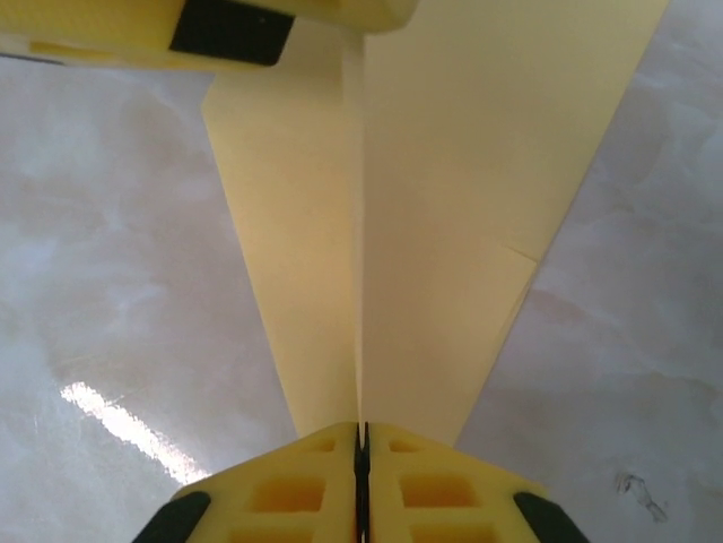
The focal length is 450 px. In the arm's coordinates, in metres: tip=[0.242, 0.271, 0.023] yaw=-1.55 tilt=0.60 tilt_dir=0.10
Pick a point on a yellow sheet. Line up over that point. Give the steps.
Yellow sheet: at (490, 98)
Spot straight below the gripper: (367, 430)
Offset right in the picture ≈ 0.033 m
Offset up in the picture ≈ 0.083 m
Picture right, in the arm's axes = (cos(yaw), sin(yaw)) = (cos(-1.55), sin(-1.55)) = (0.021, -1.000)
Picture up, in the arm's axes = (-sin(yaw), cos(yaw)) = (1.000, 0.021)
Move = offset right × picture right + offset up × picture up = 0.033 × (0.021, -1.000) + 0.083 × (1.000, 0.021) = (0.084, -0.031) m
New position = tip + move = (0.242, 0.271) + (0.084, -0.031) = (0.326, 0.240) m
Length of the move = √(0.084² + (-0.031)²) = 0.090 m
Lined up before moving (within 0.02 m)? 0.090 ≥ 0.02, so no
